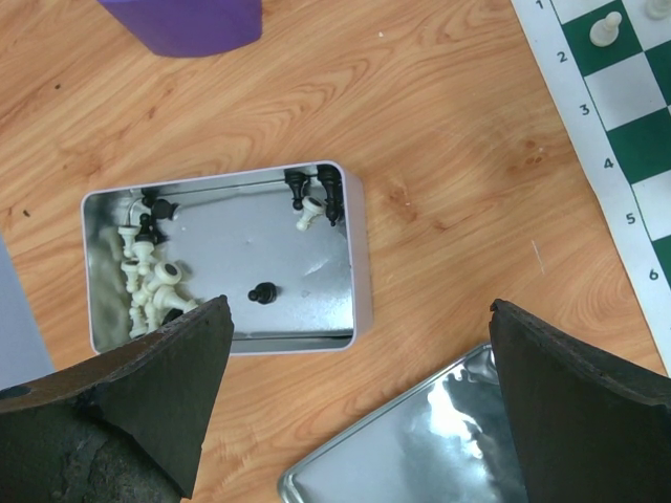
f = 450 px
depth from camera for point [197, 255]
(Unit: m) Leave out the unit.
0.355
depth from camera for point [356, 68]
(Unit: m) Leave out the unit.
0.318
Distance of point [80, 320] relative to point [532, 403] (m)? Leave out the unit.
0.379
point [213, 344] or point [532, 403] nearer to camera
point [532, 403]
How far into the scene is point [80, 320], counting from the camera (m)? Leave out the unit.
0.386
